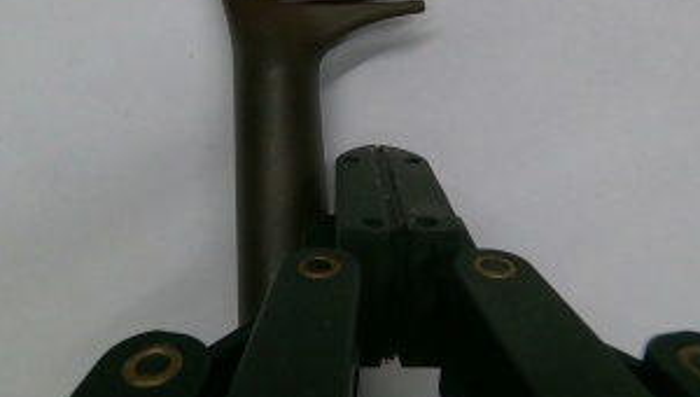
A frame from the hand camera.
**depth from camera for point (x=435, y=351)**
It's about 0.082 meters away.

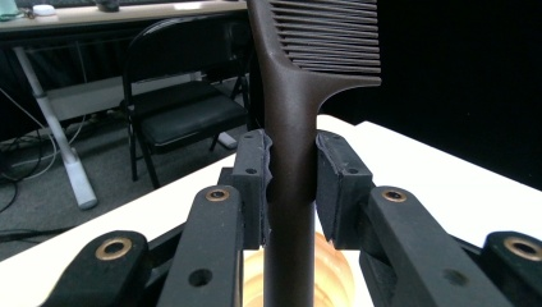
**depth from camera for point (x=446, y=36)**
It's about 0.780 meters away.

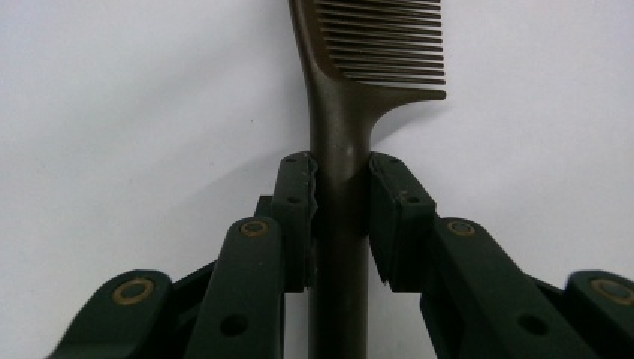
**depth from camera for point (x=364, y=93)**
It's about 0.094 meters away.

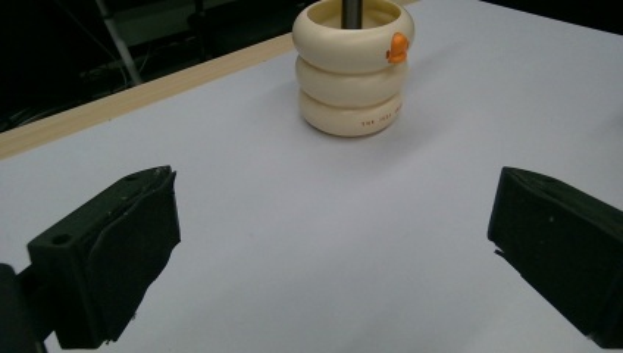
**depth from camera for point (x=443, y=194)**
It's about 0.250 meters away.

